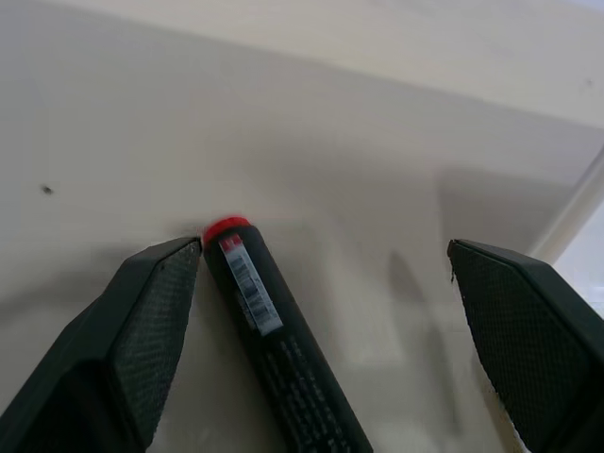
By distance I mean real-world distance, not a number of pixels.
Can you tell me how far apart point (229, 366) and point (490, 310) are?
66 mm

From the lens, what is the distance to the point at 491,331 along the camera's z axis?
80 millimetres

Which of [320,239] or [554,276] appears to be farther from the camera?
[320,239]

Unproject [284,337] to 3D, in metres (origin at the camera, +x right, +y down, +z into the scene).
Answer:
(-0.004, 0.029, 0.097)

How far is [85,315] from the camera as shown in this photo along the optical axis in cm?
6.2

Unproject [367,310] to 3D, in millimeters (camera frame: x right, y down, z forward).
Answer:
(20, 25, 114)

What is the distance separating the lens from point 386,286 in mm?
121

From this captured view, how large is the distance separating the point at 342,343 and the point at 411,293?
0.03 meters

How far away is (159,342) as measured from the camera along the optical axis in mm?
72

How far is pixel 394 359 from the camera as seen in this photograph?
0.11 meters

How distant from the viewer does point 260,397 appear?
96 mm

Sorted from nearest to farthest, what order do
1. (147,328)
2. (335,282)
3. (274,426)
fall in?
1. (147,328)
2. (274,426)
3. (335,282)

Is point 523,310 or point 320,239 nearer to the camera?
point 523,310

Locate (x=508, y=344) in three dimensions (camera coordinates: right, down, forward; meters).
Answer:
(0.042, 0.024, 0.074)

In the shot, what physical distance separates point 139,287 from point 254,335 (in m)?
0.04

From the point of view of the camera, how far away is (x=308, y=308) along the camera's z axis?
0.355 ft

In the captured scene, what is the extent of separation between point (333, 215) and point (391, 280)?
3.0 cm

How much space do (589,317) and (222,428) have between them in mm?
79

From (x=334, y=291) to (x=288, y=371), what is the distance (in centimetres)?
3.1

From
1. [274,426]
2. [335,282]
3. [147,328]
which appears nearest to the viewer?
[147,328]

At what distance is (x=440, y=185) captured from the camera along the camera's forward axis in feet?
0.52

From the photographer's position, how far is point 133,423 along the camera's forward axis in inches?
2.42

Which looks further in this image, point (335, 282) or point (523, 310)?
point (335, 282)
